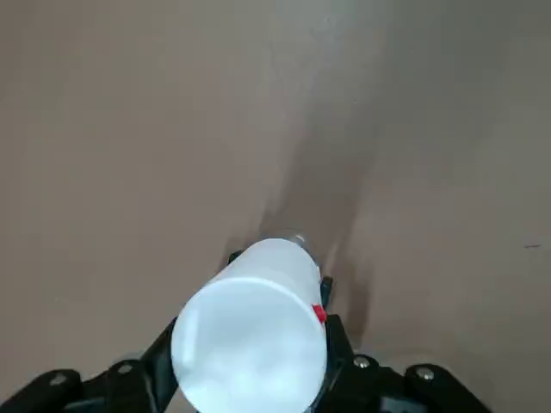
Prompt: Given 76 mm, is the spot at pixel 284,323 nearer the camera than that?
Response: No.

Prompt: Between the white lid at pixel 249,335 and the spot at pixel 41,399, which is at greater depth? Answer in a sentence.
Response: It would be the white lid at pixel 249,335.

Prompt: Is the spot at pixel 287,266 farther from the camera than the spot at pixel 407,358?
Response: No.

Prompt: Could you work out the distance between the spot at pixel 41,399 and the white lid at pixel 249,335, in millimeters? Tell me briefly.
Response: Straight line: 60 mm.

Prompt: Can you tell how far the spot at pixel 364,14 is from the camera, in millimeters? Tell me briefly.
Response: Somewhere near 273 mm.

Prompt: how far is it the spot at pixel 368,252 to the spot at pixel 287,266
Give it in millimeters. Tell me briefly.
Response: Approximately 159 mm.

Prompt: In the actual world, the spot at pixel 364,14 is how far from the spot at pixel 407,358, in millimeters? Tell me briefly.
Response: About 295 mm apart.

